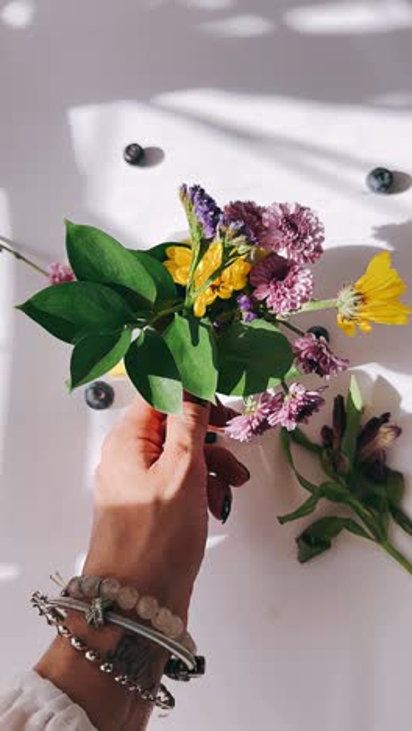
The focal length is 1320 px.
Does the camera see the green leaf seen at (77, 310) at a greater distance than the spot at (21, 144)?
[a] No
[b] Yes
a
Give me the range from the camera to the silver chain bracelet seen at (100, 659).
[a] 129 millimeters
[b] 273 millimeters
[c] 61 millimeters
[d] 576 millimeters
d
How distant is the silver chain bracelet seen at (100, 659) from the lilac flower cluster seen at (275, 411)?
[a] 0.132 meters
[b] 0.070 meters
a
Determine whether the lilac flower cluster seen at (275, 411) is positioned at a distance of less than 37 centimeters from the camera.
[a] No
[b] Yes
a
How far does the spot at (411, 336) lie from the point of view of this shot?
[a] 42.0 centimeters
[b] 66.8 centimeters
b
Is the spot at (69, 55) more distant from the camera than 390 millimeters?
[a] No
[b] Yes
b
